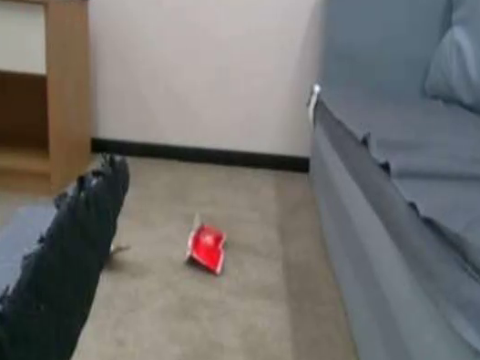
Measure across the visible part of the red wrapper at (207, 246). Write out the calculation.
Real size ≈ 9.1 cm
Endpoints: (189, 237), (223, 254)
Size in the image = √((223 - 189)² + (254 - 237)²) = 38 px
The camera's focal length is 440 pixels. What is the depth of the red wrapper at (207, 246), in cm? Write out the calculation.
Distance = focal length × real size / size in the image = 440 × 9.1 / 38 = 105.4 cm
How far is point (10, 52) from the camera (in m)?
1.243
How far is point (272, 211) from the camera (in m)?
1.421
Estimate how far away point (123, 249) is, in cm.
111.5
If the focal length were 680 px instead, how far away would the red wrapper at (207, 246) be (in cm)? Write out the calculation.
Distance = focal length × real size / size in the image = 680 × 9.1 / 38 = 162.8 cm
